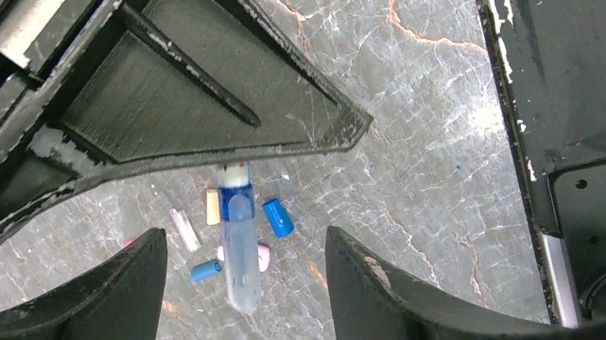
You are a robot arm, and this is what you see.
Give me the side offset to the blue cap near (278, 216), measured from the fingertips. Measure in meters.
Answer: 0.026 metres to the right
Compute the distance along the gripper's forward axis from the finger tips to the blue cap near (278, 216). Measure in meters.
Answer: about 0.114 metres
